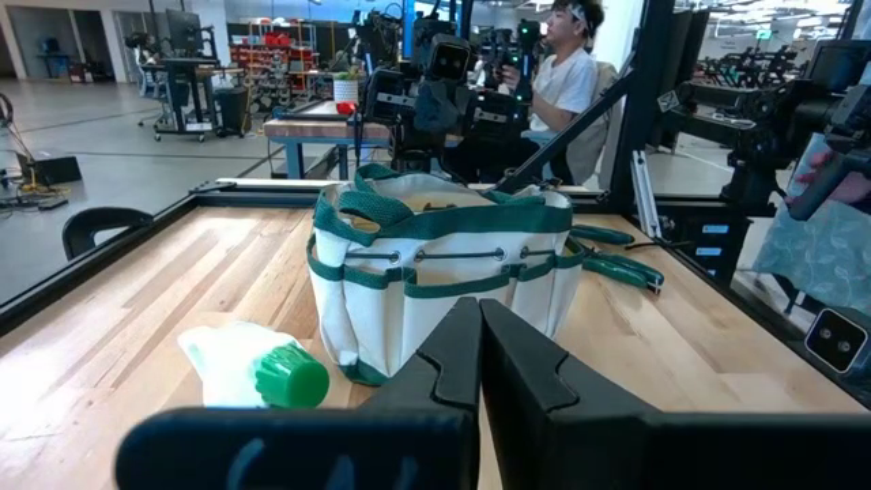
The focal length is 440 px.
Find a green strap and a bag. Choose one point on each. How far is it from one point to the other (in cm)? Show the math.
Green strap: at (383, 210), depth: about 28.7 cm
Bag: at (422, 242), depth: about 30.5 cm
Difference across the image: about 3.3 cm
Depth difference = 30.5 - 28.7 = 1.8 cm
Distance = sqrt(difference across the image^2 + depth difference^2) = sqrt(3.3^2 + 1.8^2) = 3.8 cm
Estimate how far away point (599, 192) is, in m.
0.827
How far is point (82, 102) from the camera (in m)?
4.704
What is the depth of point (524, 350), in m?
0.077
